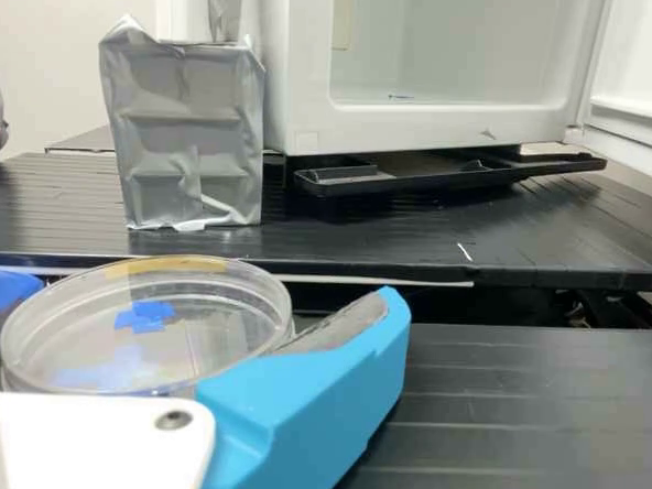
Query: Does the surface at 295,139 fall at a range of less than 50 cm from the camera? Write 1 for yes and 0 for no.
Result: 1
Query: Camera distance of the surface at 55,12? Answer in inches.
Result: 27.5 in
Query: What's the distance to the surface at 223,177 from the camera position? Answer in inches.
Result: 12.4 in
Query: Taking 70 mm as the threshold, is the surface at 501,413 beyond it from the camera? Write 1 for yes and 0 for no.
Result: 1
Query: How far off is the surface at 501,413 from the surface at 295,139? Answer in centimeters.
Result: 24.1 cm
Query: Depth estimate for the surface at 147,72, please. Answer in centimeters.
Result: 28.4 cm
